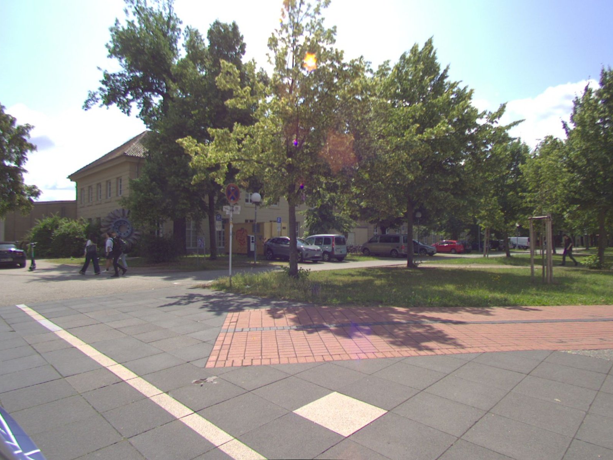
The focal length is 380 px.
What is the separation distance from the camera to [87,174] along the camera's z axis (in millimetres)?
36317

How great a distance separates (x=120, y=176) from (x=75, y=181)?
11409mm

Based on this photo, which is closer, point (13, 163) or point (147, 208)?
point (147, 208)

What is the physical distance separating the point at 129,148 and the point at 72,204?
12.0 metres

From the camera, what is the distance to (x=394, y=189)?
1400 cm

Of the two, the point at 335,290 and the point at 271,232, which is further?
the point at 271,232

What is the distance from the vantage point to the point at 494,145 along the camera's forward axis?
15.3m

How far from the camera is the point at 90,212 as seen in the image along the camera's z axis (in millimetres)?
37188

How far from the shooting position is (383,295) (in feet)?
30.7

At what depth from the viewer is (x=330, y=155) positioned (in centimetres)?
1176

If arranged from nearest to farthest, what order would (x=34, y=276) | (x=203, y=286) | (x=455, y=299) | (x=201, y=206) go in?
1. (x=455, y=299)
2. (x=203, y=286)
3. (x=34, y=276)
4. (x=201, y=206)

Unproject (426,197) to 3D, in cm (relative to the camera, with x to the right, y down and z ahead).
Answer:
(469, -122, 1492)

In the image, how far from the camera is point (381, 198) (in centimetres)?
1139

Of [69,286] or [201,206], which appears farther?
[201,206]

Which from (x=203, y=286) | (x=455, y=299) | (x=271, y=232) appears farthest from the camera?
(x=271, y=232)

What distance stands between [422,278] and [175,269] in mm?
12962

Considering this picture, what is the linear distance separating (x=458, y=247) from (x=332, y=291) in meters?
36.2

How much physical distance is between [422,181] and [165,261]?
1398 cm

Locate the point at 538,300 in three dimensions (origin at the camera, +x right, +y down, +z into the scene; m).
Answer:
(5.01, 1.49, 8.28)

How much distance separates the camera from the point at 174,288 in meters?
11.2

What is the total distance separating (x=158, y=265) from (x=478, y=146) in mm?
16826

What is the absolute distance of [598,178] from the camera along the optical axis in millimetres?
17093

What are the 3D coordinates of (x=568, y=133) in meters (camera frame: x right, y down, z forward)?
(11.88, -4.23, 17.38)
